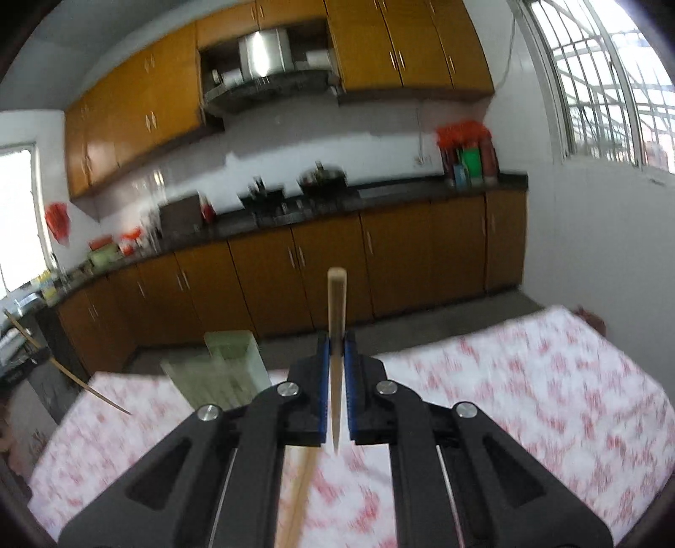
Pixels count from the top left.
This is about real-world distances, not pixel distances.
How far is the spot at pixel (145, 367) from the spot at pixel (231, 377)? Tell me briefly.
Looks like 1.87 m.
Compute the depth of the spot at pixel (145, 367) in camera coordinates. Tell me briefly.
I'd say 1.48 m.
From where the camera stands, is the spot at pixel (495, 163) or the spot at pixel (231, 377) closer? Tell me briefly.
Looks like the spot at pixel (231, 377).
The spot at pixel (447, 189) is how far from the camera? Tell me briefly.
Around 1.49 m.
